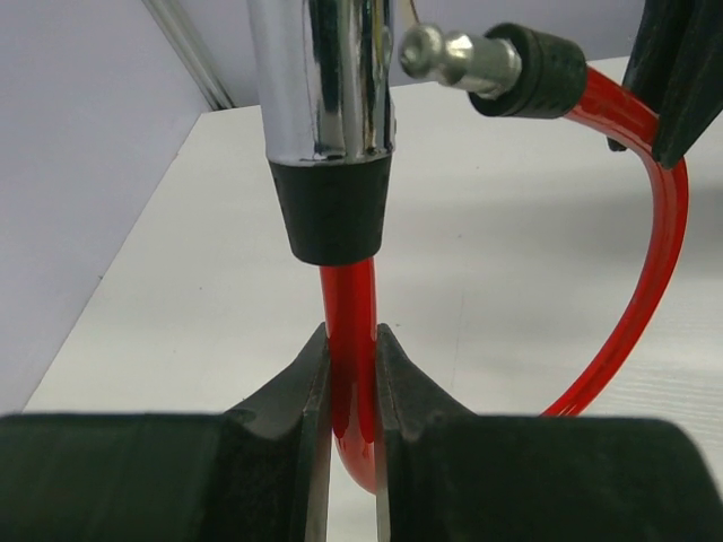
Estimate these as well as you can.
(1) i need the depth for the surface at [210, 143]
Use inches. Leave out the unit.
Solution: 26.0
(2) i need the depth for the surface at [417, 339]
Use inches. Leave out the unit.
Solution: 15.0
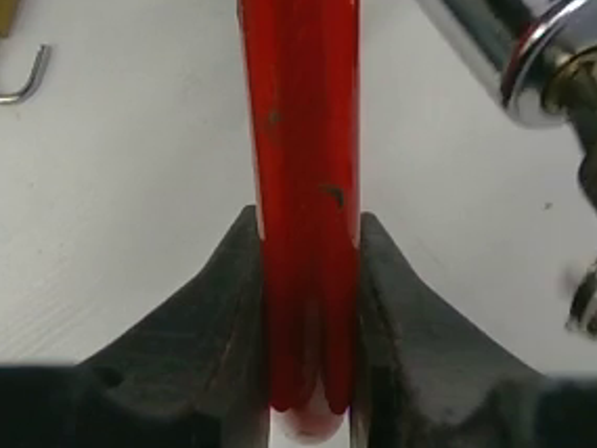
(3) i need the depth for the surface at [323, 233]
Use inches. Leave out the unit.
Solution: 4.0
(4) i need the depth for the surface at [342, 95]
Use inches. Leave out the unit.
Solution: 3.7
